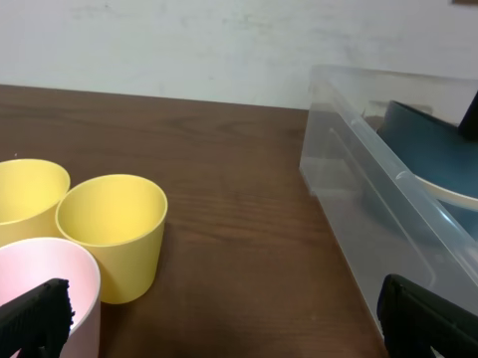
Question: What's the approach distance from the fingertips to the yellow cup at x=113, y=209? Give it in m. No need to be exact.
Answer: approximately 0.16m

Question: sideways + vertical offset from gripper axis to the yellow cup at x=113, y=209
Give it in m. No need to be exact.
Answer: left 0.09m, down 0.07m

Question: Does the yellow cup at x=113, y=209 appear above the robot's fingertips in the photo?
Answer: yes

